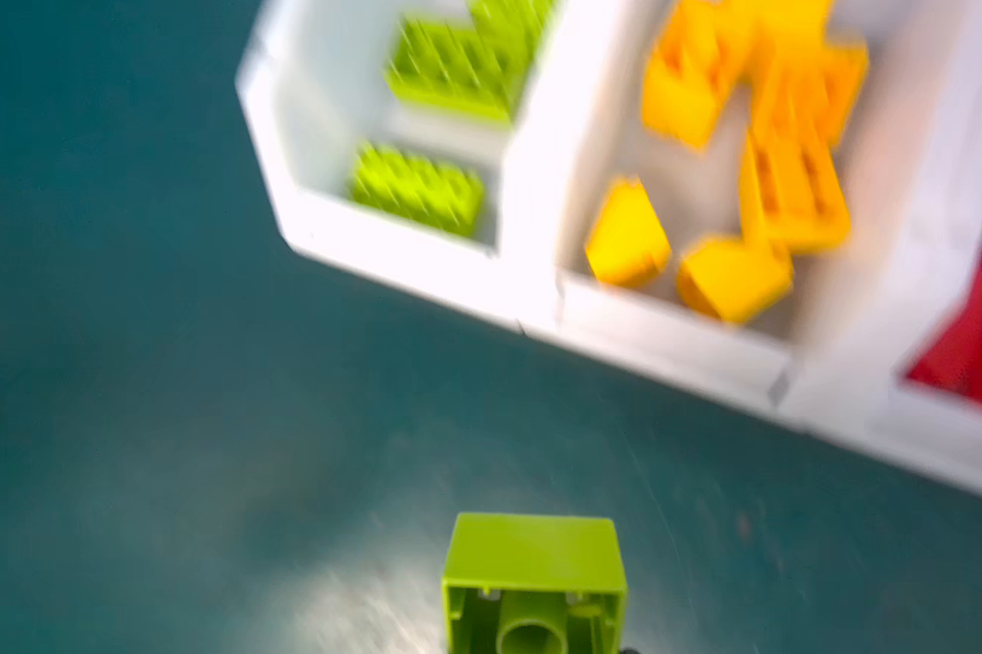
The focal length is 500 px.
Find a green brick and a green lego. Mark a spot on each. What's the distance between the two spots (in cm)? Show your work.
Green brick: at (415, 187), depth ≈ 23.6 cm
Green lego: at (534, 577), depth ≈ 8.7 cm
Gap across the image ≈ 13.1 cm
Depth gap = 23.6 - 8.7 = 14.9 cm
Total distance = sqrt(gap across the image^2 + depth gap^2) = sqrt(13.1^2 + 14.9^2) = 19.8 cm
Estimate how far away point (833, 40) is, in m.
0.226
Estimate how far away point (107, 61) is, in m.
0.304
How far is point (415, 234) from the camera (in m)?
0.211
